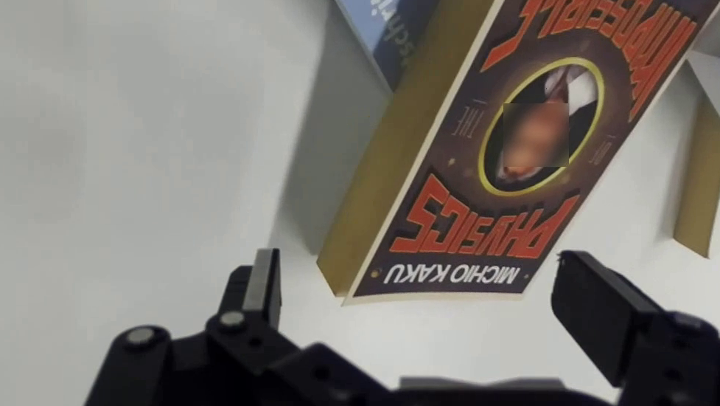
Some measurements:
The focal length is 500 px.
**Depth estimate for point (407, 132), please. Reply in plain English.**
I'd estimate 20.3 cm.

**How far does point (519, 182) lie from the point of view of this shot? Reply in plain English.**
Around 24.0 cm.

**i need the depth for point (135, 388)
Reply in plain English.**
Looks like 8.8 cm.

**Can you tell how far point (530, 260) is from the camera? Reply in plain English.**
Depth: 28.1 cm.

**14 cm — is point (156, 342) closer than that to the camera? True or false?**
true

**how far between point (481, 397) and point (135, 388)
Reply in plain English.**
Around 6.2 cm.

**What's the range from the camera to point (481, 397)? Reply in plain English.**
It's roughly 8.9 cm from the lens.

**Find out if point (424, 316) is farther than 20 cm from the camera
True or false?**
true

